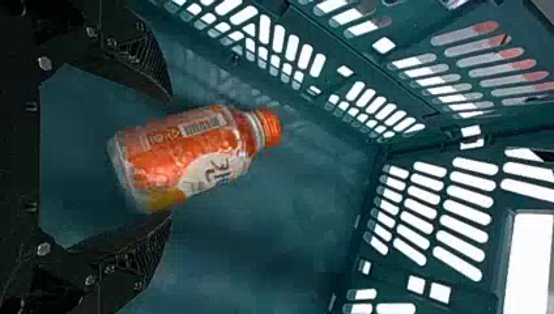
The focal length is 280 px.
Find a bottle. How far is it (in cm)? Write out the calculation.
Location: (183, 155)
Opposite edges: (186, 113), (211, 188)
Apparent span = √((211 - 186)² + (188 - 113)²) = 79 px
Actual span ≈ 5.9 cm
Distance from the camera = focal length × actual span / apparent span = 280 × 5.9 / 79 = 20.9 cm
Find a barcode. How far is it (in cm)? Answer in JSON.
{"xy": [191, 130], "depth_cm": 20.6}
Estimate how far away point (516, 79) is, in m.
0.18
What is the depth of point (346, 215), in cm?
32.2
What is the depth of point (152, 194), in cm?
19.3
